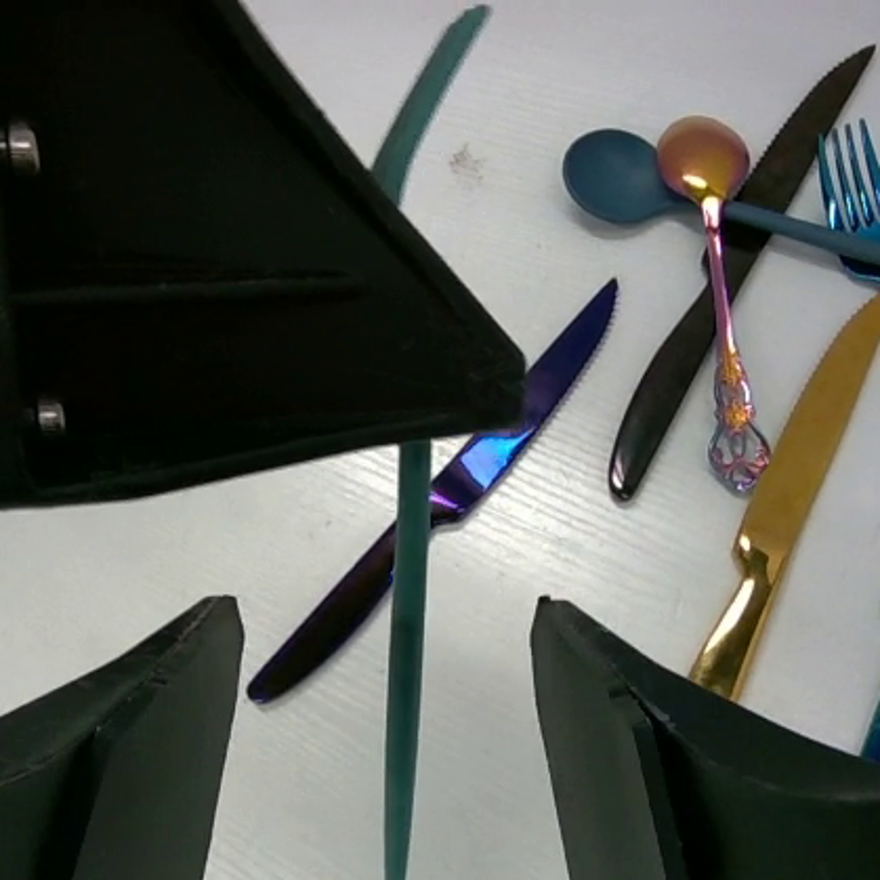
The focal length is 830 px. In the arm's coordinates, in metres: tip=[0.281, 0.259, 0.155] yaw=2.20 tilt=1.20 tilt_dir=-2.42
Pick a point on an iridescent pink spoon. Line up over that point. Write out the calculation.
Iridescent pink spoon: pixel (704, 156)
Going straight down, the gripper lands at: (488, 699)
Gap right in the image ≈ 0.096 m
Gap up in the image ≈ 0.203 m
Image right, in the arm's axes = (cos(yaw), sin(yaw)) = (cos(2.20), sin(2.20)) = (-0.589, 0.808)
Image up, in the arm's axes = (-sin(yaw), cos(yaw)) = (-0.808, -0.589)
Move = gap right * image right + gap up * image up = 0.096 * (-0.589, 0.808) + 0.203 * (-0.808, -0.589) = (-0.221, -0.042) m
Goal = tip + move = (0.281, 0.259) + (-0.221, -0.042) = (0.060, 0.217) m
Distance to move = sqrt((-0.221)^2 + (-0.042)^2) = 0.225 m
Lined up to begin with (within 0.02 m)? 0.225 >= 0.02, so no
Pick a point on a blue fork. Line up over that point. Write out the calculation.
Blue fork: pixel (862, 211)
Going straight down, the gripper lands at: (488, 699)
Gap right in the image ≈ 0.148 m
Gap up in the image ≈ 0.173 m
Image right, in the arm's axes = (cos(yaw), sin(yaw)) = (cos(2.20), sin(2.20)) = (-0.589, 0.808)
Image up, in the arm's axes = (-sin(yaw), cos(yaw)) = (-0.808, -0.589)
Move = gap right * image right + gap up * image up = 0.148 * (-0.589, 0.808) + 0.173 * (-0.808, -0.589) = (-0.227, 0.018) m
Goal = tip + move = (0.281, 0.259) + (-0.227, 0.018) = (0.054, 0.277) m
Distance to move = sqrt((-0.227)^2 + 0.018^2) = 0.228 m
Lined up to begin with (within 0.02 m)? 0.228 >= 0.02, so no
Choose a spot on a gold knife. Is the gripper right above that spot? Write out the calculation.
Gold knife: pixel (792, 482)
Going straight down, the gripper lands at: (488, 699)
Gap right in the image ≈ 0.109 m
Gap up in the image ≈ 0.070 m
Image right, in the arm's axes = (cos(yaw), sin(yaw)) = (cos(2.20), sin(2.20)) = (-0.589, 0.808)
Image up, in the arm's axes = (-sin(yaw), cos(yaw)) = (-0.808, -0.589)
Move = gap right * image right + gap up * image up = 0.109 * (-0.589, 0.808) + 0.070 * (-0.808, -0.589) = (-0.121, 0.047) m
Goal = tip + move = (0.281, 0.259) + (-0.121, 0.047) = (0.160, 0.306) m
Distance to move = sqrt((-0.121)^2 + 0.047^2) = 0.130 m
Lined up (within 0.02 m)? 0.130 >= 0.02, so no
